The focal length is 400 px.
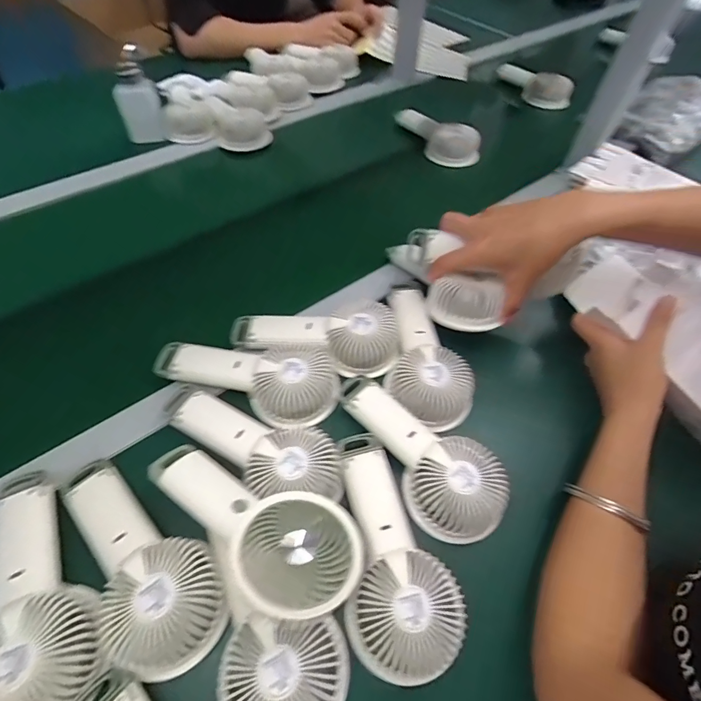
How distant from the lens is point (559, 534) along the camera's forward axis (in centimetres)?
31.5

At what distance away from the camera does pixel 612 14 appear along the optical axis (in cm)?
126.8

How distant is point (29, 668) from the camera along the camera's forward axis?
25.6 cm

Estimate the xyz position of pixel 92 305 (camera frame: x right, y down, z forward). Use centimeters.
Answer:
(-44.3, -7.7, 68.1)

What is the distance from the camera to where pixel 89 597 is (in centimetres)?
31.0

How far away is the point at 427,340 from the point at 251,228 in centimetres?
38.0

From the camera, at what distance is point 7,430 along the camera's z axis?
63.7 cm

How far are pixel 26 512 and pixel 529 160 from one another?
125.1 cm

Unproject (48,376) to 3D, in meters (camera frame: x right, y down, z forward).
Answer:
(-0.508, 0.044, 0.666)

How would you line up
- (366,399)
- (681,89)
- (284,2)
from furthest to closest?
(284,2) > (681,89) > (366,399)

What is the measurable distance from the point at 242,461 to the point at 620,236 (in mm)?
398

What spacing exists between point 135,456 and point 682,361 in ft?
1.792

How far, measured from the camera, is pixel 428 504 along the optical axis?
335 mm

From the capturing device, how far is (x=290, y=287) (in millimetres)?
723

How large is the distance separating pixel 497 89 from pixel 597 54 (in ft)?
1.716

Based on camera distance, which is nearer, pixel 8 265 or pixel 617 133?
pixel 8 265

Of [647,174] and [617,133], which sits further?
[617,133]

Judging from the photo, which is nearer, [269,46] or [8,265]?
[8,265]

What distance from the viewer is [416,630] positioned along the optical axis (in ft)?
0.909

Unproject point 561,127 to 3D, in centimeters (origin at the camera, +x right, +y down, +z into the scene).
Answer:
(50.6, -53.4, 94.9)

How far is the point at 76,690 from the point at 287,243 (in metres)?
0.570

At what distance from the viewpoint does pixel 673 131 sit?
27.29 inches

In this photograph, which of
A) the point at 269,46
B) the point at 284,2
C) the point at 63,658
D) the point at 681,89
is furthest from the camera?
the point at 284,2
